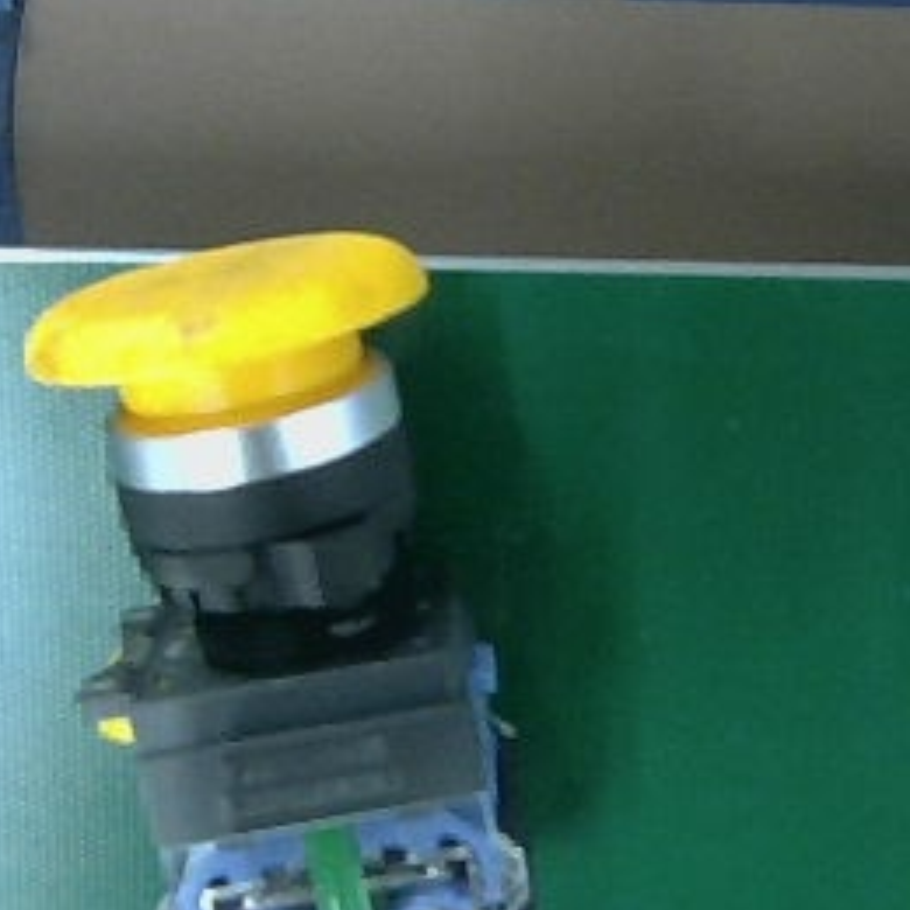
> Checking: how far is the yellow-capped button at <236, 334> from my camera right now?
I'd estimate 0.154 meters.
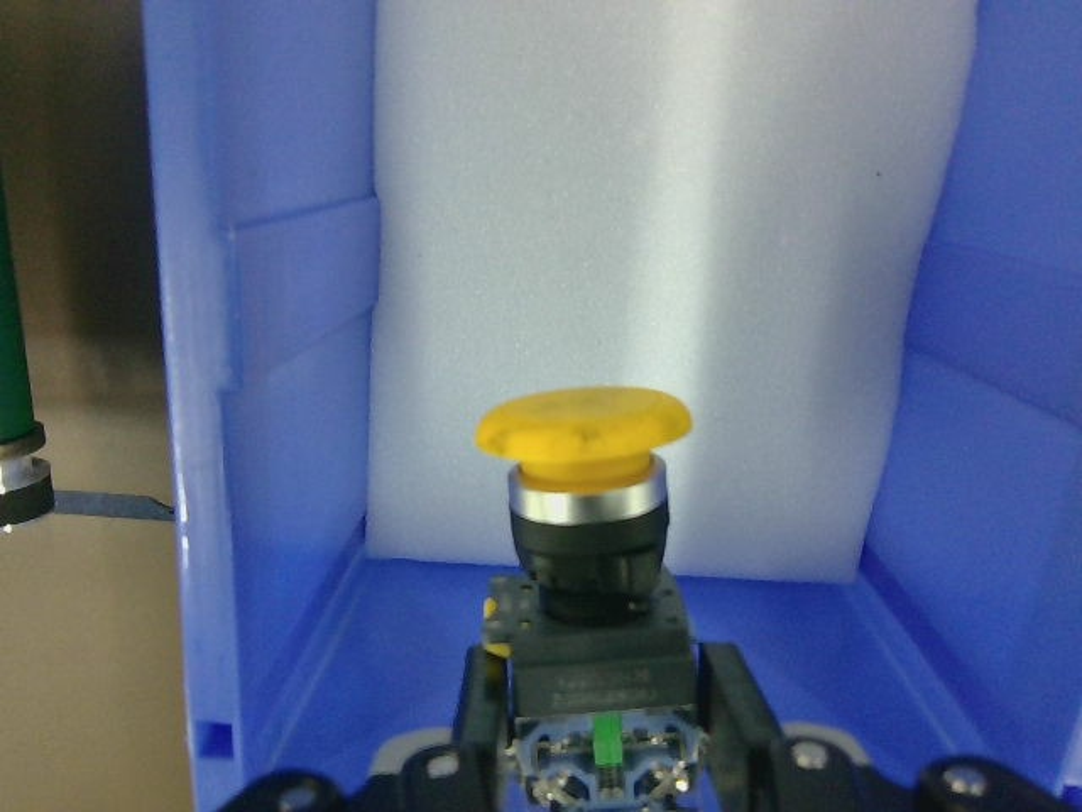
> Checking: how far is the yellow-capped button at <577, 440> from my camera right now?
I'd estimate 0.141 meters.
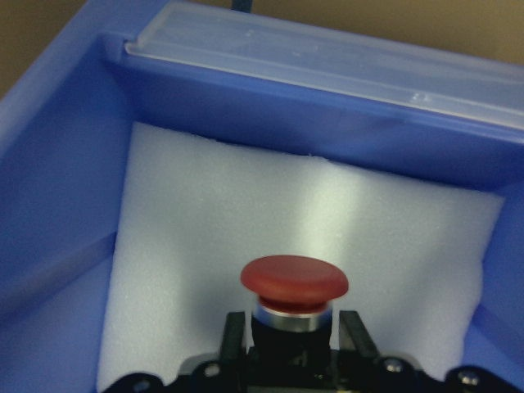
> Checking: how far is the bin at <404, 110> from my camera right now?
I'd estimate 0.136 meters.
